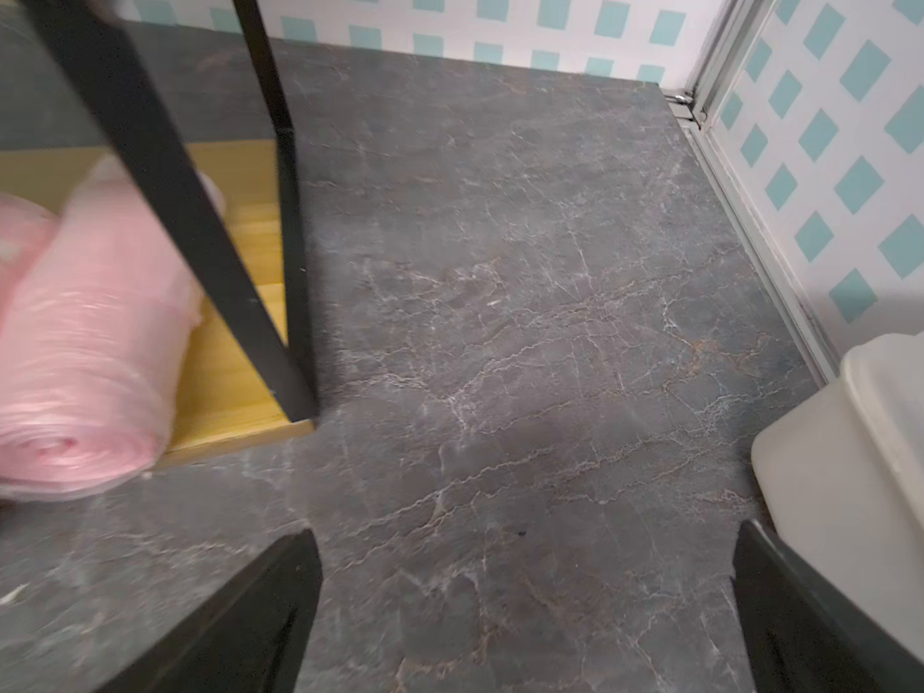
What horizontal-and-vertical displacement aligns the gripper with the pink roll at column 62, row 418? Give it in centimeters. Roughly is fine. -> Move 15 cm left and 0 cm up to align with the pink roll at column 62, row 418.
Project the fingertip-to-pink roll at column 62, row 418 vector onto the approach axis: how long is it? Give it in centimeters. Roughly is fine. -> Close to 5 cm.
